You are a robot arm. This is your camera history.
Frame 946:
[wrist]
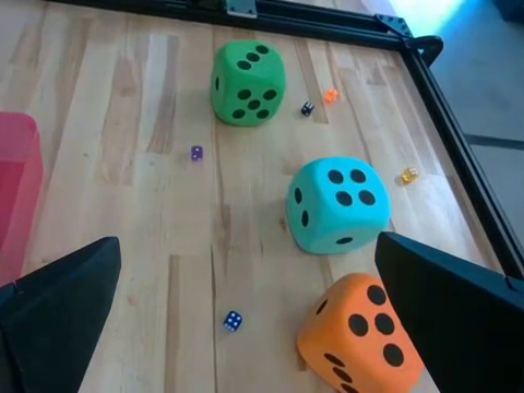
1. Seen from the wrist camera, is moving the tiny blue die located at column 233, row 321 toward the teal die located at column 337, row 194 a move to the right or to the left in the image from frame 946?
right
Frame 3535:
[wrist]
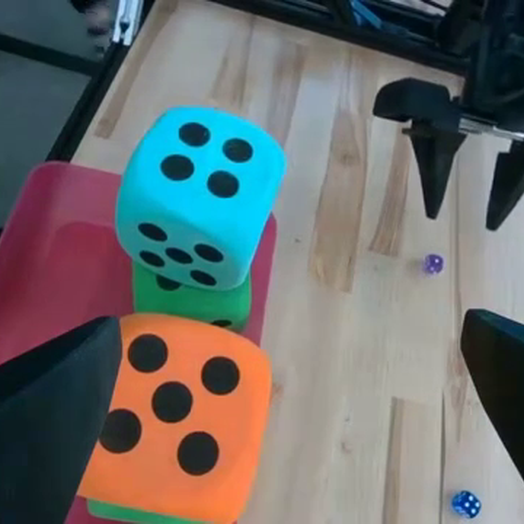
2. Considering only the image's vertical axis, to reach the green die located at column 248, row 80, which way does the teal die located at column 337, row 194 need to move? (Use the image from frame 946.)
up
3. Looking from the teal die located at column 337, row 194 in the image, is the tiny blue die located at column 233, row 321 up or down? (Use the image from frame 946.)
down
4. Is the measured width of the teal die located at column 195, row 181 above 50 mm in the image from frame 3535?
Yes.
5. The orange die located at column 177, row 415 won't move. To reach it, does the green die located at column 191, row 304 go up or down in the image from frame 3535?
down
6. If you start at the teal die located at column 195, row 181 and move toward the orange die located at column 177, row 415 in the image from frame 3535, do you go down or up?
down
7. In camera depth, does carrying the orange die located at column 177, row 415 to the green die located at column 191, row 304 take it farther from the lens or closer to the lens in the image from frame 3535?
farther
